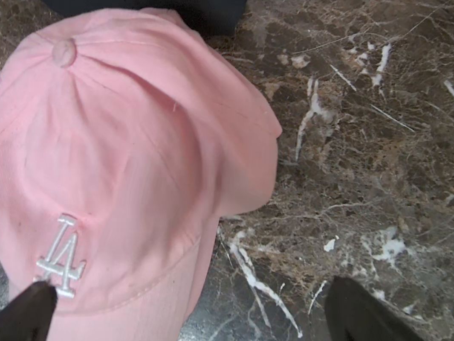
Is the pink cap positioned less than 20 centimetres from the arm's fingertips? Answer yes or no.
yes
